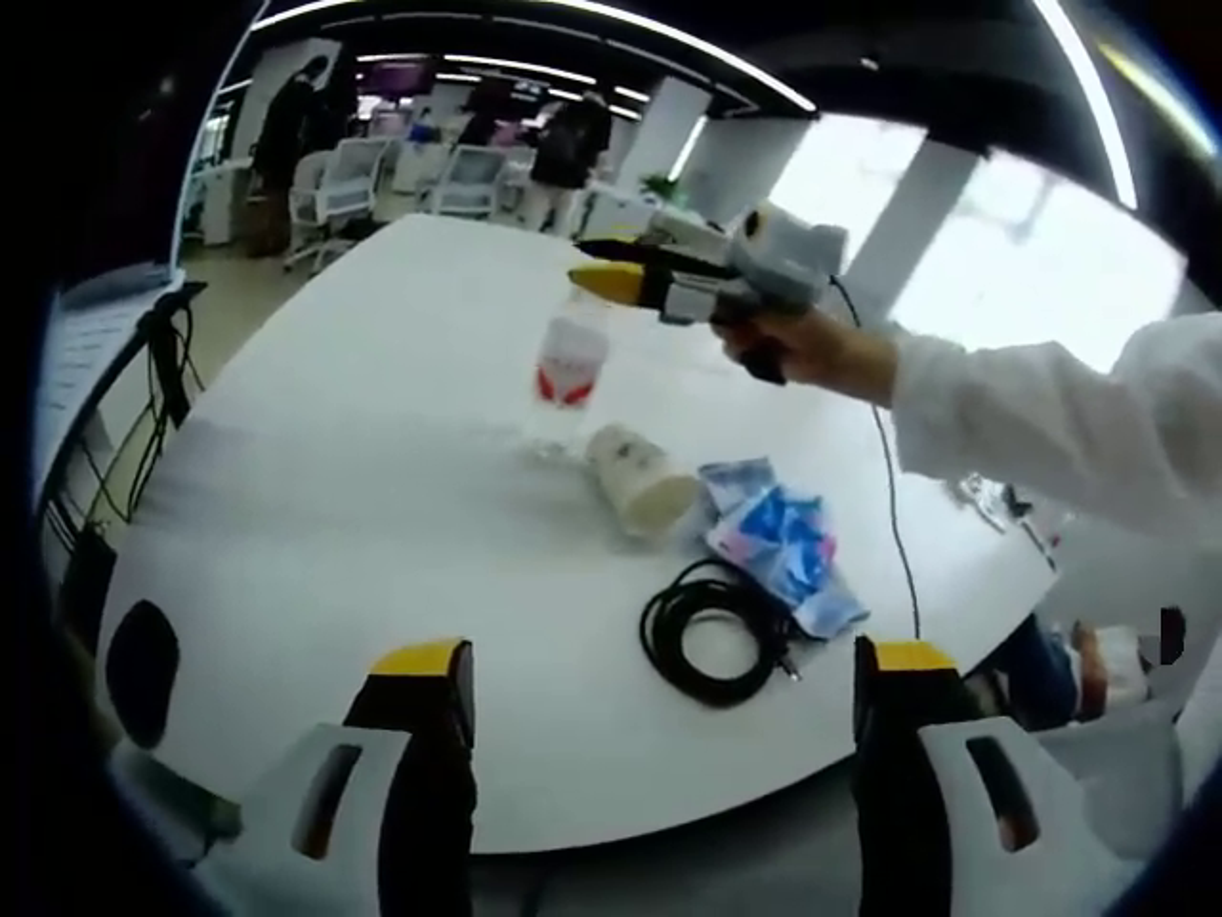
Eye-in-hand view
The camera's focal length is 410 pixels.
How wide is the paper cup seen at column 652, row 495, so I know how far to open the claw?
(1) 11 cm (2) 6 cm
2

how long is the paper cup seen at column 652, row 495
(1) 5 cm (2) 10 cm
2

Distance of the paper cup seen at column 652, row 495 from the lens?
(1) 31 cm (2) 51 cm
1

